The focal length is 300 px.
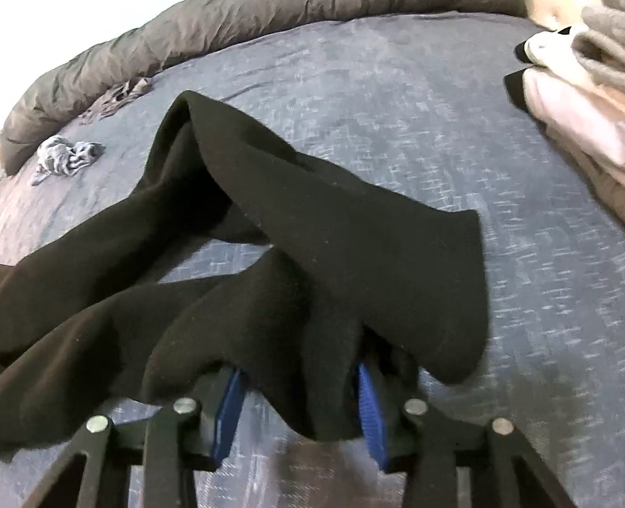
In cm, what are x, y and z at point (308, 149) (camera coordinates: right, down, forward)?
(-0.3, -9.1, 24.8)

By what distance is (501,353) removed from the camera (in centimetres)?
11.8

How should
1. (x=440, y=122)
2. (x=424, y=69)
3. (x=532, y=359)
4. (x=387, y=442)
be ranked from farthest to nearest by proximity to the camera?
(x=424, y=69) > (x=440, y=122) > (x=532, y=359) > (x=387, y=442)

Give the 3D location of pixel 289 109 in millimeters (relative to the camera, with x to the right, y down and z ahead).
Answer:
(-24, -160, 303)

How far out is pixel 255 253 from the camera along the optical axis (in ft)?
0.626

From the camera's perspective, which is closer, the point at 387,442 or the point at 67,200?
the point at 387,442

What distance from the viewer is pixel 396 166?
0.211 m

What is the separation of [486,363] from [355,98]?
11.02 inches

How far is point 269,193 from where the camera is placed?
0.129 metres

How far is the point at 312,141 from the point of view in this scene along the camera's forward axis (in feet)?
0.834

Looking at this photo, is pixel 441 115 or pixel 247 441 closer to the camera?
pixel 247 441

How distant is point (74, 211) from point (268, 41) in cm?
51.1

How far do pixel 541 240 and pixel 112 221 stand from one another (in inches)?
11.33

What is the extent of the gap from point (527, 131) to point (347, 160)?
0.177 metres

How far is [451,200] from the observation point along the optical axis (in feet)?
0.589

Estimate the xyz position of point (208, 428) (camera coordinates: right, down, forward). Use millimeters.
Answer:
(-28, 47, 68)

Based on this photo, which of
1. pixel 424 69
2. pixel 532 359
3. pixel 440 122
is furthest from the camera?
pixel 424 69

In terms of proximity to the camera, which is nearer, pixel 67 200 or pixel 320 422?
pixel 320 422

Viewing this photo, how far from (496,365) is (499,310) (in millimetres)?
29

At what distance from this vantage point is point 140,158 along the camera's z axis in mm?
325

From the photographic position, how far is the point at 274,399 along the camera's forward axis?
105 millimetres

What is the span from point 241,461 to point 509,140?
11.71 inches

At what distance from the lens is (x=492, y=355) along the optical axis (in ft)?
0.390
